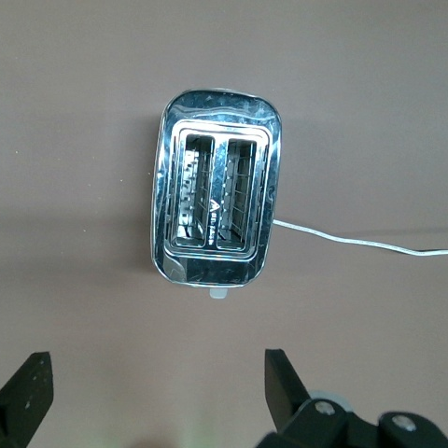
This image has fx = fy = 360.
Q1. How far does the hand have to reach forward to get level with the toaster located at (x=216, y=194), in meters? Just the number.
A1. 0.303

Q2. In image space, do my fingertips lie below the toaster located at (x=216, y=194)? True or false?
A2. True.

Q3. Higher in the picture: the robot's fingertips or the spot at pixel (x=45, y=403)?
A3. The robot's fingertips.

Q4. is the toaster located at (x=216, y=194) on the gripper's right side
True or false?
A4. True.

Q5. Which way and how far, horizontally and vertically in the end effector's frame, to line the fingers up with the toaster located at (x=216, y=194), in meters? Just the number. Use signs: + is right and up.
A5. 0.056, 0.064

